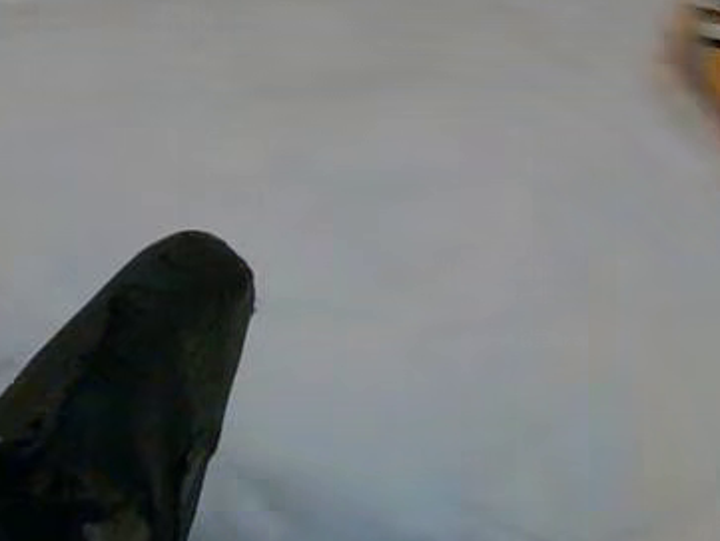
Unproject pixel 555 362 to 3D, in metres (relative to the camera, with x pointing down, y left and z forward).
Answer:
(0.040, -0.085, 0.345)

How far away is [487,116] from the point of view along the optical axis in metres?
0.50

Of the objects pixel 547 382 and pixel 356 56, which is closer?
pixel 547 382

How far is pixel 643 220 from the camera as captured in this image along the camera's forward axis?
0.41 m

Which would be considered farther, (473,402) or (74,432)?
(473,402)

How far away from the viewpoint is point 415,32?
1.964 feet

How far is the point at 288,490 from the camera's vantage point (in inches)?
13.31

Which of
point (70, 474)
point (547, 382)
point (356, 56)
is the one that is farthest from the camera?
point (356, 56)

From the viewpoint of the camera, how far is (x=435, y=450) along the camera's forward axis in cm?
33.0

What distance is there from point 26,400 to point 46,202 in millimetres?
423

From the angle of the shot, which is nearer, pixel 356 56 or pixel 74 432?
pixel 74 432

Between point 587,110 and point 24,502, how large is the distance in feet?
1.57

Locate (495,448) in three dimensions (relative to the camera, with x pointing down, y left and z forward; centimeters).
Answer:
(7.1, -5.5, 32.5)

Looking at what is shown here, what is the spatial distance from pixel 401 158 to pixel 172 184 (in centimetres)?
13.0

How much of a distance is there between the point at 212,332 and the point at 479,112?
1.418 feet

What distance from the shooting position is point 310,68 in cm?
56.0

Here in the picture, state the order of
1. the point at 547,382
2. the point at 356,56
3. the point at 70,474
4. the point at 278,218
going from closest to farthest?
1. the point at 70,474
2. the point at 547,382
3. the point at 278,218
4. the point at 356,56

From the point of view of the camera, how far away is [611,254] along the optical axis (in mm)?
389

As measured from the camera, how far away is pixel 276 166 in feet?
1.55

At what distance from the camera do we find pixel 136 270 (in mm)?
88

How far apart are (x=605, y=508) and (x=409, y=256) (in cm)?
15.5

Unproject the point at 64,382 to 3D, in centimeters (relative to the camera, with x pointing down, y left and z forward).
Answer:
(0.9, 2.4, 7.0)

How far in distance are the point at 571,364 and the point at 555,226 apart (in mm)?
92
